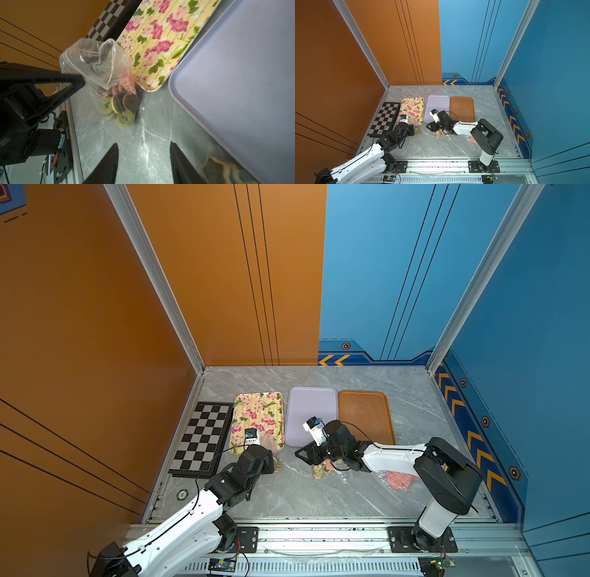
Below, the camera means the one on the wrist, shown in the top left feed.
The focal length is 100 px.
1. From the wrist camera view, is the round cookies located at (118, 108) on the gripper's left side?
yes
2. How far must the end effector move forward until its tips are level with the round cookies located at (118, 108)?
7.9 cm
